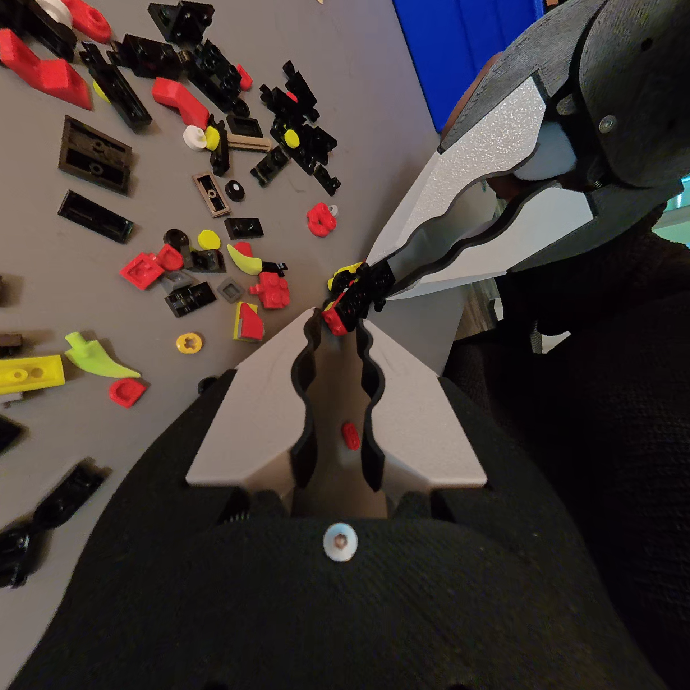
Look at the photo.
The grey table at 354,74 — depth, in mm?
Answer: 210 mm
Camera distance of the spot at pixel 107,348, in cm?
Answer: 8.9 cm
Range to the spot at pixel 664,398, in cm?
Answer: 17.6 cm
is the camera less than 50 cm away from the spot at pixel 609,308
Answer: yes
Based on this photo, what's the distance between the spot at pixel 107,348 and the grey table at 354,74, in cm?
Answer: 24.5 cm
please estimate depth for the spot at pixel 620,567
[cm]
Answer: 15.5 cm
